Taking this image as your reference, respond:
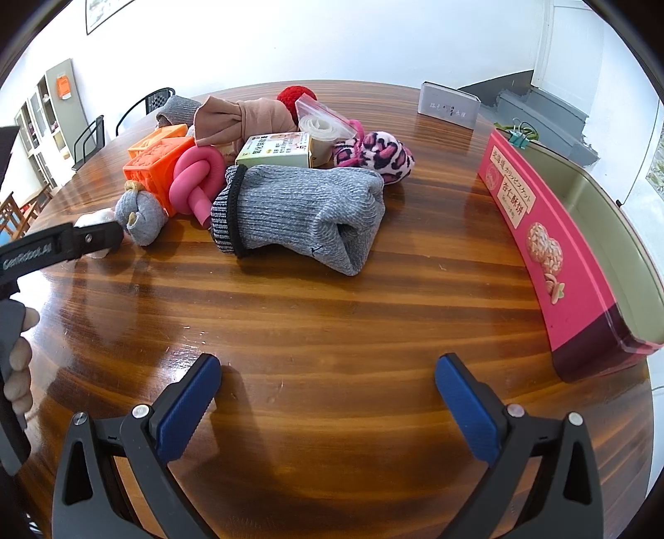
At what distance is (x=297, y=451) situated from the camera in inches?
3.64

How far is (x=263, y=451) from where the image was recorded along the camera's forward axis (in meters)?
0.091

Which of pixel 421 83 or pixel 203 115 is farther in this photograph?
pixel 421 83

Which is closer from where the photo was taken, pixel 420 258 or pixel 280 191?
pixel 280 191

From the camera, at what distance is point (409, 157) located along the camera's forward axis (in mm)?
177

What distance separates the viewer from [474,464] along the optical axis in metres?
0.082

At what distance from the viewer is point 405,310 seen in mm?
133

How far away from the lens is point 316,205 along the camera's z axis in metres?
0.115

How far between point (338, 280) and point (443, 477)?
0.119 m

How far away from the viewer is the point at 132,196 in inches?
5.68

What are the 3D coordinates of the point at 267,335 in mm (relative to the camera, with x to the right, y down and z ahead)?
(-30, 27, 125)

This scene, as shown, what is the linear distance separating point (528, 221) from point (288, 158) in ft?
0.595

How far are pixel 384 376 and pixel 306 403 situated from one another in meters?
0.038

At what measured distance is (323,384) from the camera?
0.111 metres

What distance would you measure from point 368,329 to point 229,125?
177 mm

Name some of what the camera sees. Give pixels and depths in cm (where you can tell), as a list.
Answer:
- leopard-print pink sock (374,154): 16.5 cm
- red ball (291,98): 17.7 cm
- grey box (448,104): 31.8 cm
- zip bag (320,120): 18.2 cm
- grey sock (303,212): 11.7 cm
- pink tin container (581,249)

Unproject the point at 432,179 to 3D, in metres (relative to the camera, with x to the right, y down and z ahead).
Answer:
(0.101, -0.099, 0.213)

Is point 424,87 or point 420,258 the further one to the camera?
point 424,87
